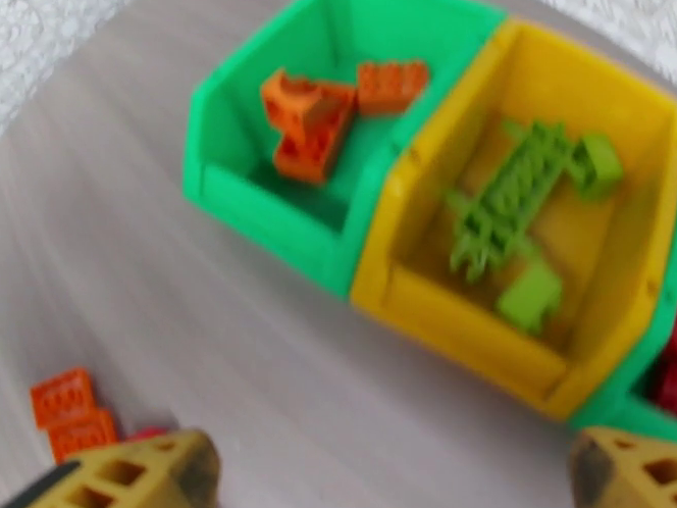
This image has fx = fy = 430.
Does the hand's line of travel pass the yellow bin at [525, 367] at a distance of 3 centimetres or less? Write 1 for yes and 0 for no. 0
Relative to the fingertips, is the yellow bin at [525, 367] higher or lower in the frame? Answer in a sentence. In the frame, the yellow bin at [525, 367] appears higher than the fingertips.
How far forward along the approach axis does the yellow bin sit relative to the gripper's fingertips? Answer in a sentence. Along where the gripper points, the separation between its tips and the yellow bin is 7.8 centimetres.
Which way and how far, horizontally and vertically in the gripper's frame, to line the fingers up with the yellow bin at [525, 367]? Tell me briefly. It's 5.4 centimetres to the right and 4.5 centimetres down.
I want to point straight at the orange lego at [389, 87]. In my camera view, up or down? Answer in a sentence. In the wrist camera image, pointing straight at the orange lego at [389, 87] requires the gripper to move up.
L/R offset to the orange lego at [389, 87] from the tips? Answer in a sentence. The lateral move that lines the hand up with the orange lego at [389, 87] is 0.8 centimetres to the left.
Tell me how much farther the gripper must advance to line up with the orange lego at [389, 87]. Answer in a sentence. The remaining forward travel before the fingers are even with the orange lego at [389, 87] is 22.3 centimetres.
